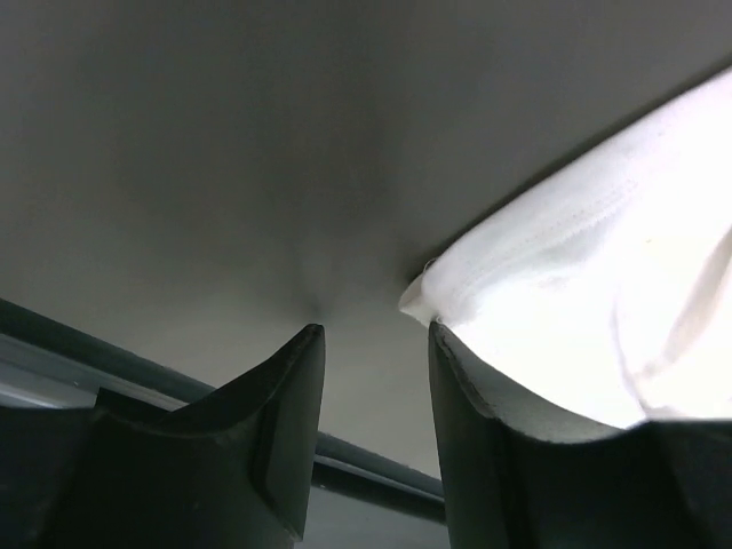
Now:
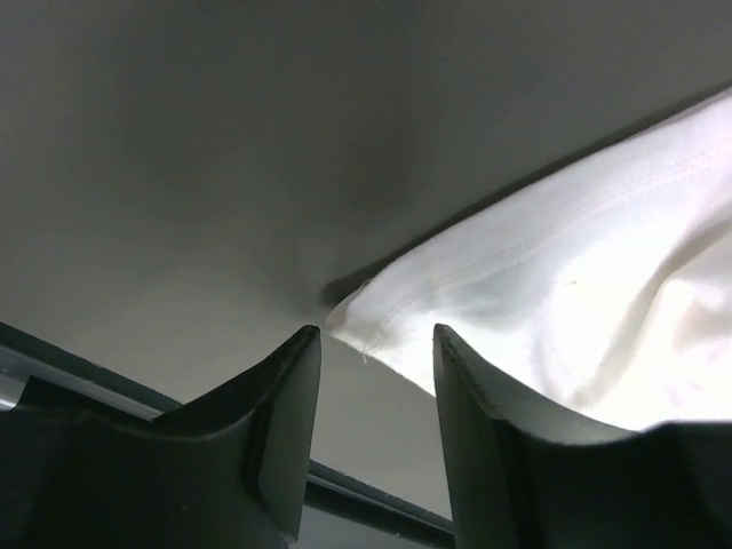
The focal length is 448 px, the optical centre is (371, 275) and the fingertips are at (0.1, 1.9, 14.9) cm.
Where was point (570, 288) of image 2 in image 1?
[646, 247]
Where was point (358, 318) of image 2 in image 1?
[430, 293]
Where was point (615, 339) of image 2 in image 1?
[691, 300]
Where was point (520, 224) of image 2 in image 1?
[602, 181]
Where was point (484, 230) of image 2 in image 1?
[564, 189]
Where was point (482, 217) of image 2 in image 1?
[559, 178]
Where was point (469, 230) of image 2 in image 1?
[548, 191]
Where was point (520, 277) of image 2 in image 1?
[599, 238]
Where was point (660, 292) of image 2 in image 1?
out of view
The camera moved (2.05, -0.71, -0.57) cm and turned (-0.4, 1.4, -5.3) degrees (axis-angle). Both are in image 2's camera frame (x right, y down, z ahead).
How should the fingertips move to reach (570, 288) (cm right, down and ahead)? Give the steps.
Same point in image 1: (646, 247)
Lens distortion: small
Without the rotation = (646, 247) rotated by (0.4, -1.4, 5.3) degrees = (633, 269)
Shift in x = 633 − 570 = 63 px
Pixels from centre = 633 − 371 = 262 px
Depth = (focal length × move right − pixels from centre × move ahead) ÷ shift = (448 × 2.05 − 262 × (-0.57)) ÷ 63 = (918.4 − (-149.34)) ÷ 63 = 1067.74 ÷ 63 = 16.9 cm
Right of the camera = (x − centre x) × depth ÷ focal length = (570 − 371) × 16.9 ÷ 448 = 7.5 cm
Down from the camera = (y − centre y) × depth ÷ focal length = (288 − 275) × 16.9 ÷ 448 = 0.5 cm
From the fingertips = (right, down, depth) − fingertips = (7.5, 0.5, 16.9) − (0.1, 1.9, 14.9) = (7.4, -1.4, 2.0) cm
Is that point where the fingertips would close? no
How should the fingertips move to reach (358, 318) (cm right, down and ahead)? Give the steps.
Same point in image 1: (430, 293)
Lens distortion: small
Without the rotation = (430, 293) rotated by (0.4, -1.4, 5.3) degrees = (417, 295)
Shift in x = 417 − 358 = 59 px
Pixels from centre = 417 − 371 = 46 px
Depth = (focal length × move right − pixels from centre × move ahead) ÷ shift = (448 × 2.05 − 46 × (-0.57)) ÷ 59 = (918.4 − (-26.22)) ÷ 59 = 944.62 ÷ 59 = 16.0 cm
Right of the camera = (x − centre x) × depth ÷ focal length = (358 − 371) × 16.0 ÷ 448 = -0.5 cm
Down from the camera = (y − centre y) × depth ÷ focal length = (318 − 275) × 16.0 ÷ 448 = 1.5 cm
From the fingertips = (right, down, depth) − fingertips = (-0.5, 1.5, 16.0) − (0.1, 1.9, 14.9) = (-0.6, -0.4, 1.1) cm
Is that point where the fingertips would close? maybe
